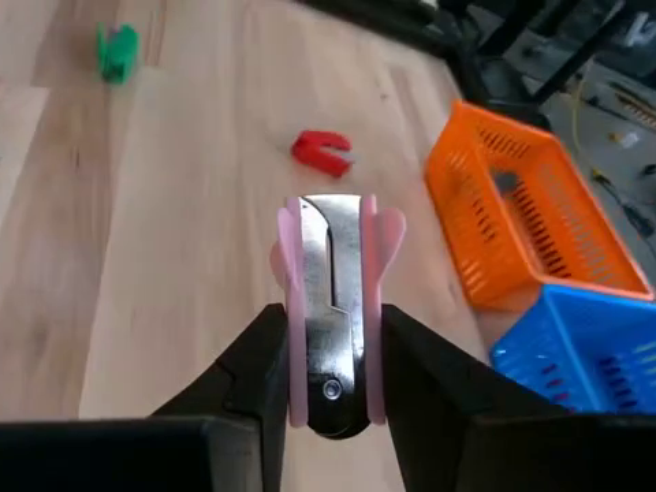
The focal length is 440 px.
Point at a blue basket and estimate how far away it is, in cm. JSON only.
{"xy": [595, 349], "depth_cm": 29.5}
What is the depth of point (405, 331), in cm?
8.7
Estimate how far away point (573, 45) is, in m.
3.42
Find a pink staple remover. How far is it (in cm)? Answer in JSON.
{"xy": [339, 238], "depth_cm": 10.3}
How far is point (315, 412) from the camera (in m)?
0.09
